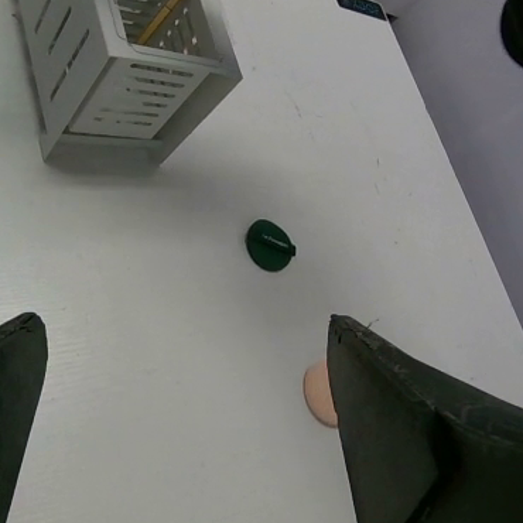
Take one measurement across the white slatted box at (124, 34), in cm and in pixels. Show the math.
Real size: about 15.3 cm
Edge pixels: (30, 54), (220, 14)
Apparent size = sqrt((220 - 30)^2 + (54 - 14)^2) = 194 px
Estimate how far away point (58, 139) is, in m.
0.413
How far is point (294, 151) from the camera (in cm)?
60.6
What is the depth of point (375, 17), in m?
0.827
